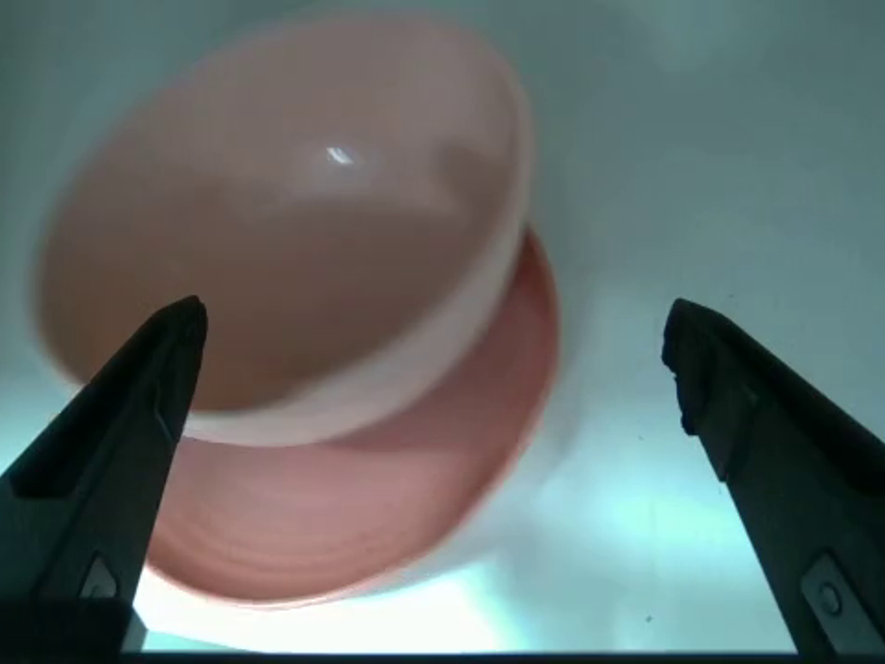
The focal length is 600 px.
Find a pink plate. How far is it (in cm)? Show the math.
Pixel: (308, 543)
Edges: (168, 578), (557, 348)
Apparent size = √((557 − 168)² + (578 − 348)²) = 452 px
Real size ≈ 12.8 cm
Depth = focal length × real size / apparent size = 600 × 12.8 / 452 = 17.0 cm
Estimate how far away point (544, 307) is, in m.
0.173
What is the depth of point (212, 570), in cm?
16.9
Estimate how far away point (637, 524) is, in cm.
15.0
